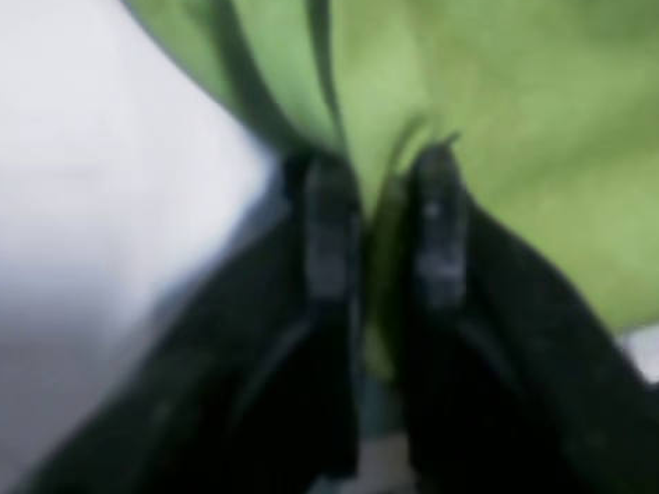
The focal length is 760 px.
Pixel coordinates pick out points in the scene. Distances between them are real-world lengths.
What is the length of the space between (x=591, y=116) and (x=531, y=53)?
1.6 cm

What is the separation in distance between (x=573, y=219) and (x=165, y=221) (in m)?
0.067

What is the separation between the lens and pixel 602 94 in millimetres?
130

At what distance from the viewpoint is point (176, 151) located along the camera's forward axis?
115 mm

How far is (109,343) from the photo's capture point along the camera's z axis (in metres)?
0.112

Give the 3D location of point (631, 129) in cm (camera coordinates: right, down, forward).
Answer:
(5.4, -2.1, 13.2)

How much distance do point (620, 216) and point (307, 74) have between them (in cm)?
6.1

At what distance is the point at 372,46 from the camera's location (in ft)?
0.360

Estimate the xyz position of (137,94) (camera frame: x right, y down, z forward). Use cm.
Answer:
(-2.8, -2.2, 11.4)

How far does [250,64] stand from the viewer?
11.3cm

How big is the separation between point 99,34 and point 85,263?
33mm

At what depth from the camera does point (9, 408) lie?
0.108m

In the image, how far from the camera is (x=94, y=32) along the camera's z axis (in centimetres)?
11.2

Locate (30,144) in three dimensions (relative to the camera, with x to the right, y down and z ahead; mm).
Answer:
(-42, -14, 110)

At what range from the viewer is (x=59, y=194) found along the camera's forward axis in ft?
0.365

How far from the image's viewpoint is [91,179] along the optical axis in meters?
0.112
